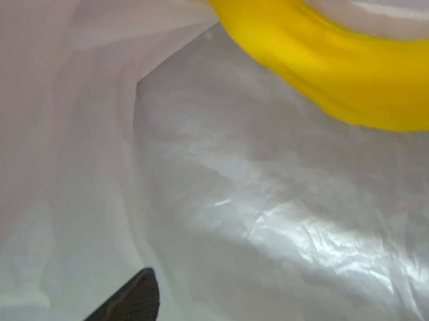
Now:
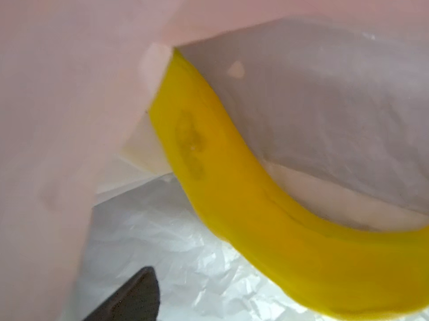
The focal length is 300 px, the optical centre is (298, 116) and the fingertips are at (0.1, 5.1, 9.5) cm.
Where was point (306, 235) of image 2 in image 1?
[342, 45]
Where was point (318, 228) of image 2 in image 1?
[356, 39]
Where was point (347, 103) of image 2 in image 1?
out of view
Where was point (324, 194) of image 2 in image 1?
[365, 19]
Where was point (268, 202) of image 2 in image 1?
[297, 12]
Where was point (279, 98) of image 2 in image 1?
out of view
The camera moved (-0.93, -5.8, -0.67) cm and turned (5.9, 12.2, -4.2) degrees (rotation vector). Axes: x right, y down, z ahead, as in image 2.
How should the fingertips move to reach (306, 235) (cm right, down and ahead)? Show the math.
Same point in image 1: (342, 45)
Lens distortion: small
Corrected for the turn = (342, 45) rotated by (-5.9, -12.2, 4.2) degrees = (281, 79)
Shift in y = 79 - 235 = -156 px
Pixels from centre = 79 - 116 = -37 px
Depth = (focal length * move down - pixels from centre * move ahead) / shift = (300 * (-5.8) - (-37) * (-0.67)) / (-156) = (-1740 - 24.79) / (-156) = -1764.79 / (-156) = 11.3 cm
Right of the camera ~ 0.3 cm
Down from the camera ~ 4.2 cm
Offset = (right, down, depth) - fingertips = (0.3, 4.2, 11.3) - (0.1, 5.1, 9.5) = (0.2, -0.9, 1.8) cm
Between the fingers? no
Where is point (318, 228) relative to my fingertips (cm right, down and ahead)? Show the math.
Same point in image 1: (356, 39)
Lens distortion: small
Corrected for the turn = (356, 39) rotated by (-5.9, -12.2, 4.2) degrees = (295, 74)
Shift in y = 74 - 228 = -154 px
Pixels from centre = 74 - 116 = -42 px
Depth = (focal length * move down - pixels from centre * move ahead) / shift = (300 * (-5.8) - (-42) * (-0.67)) / (-154) = (-1740 - 28.14) / (-154) = -1768.14 / (-154) = 11.5 cm
Right of the camera ~ 0.8 cm
Down from the camera ~ 4.0 cm
Offset = (right, down, depth) - fingertips = (0.8, 4.0, 11.5) - (0.1, 5.1, 9.5) = (0.7, -1.1, 2.0) cm
Between the fingers? no
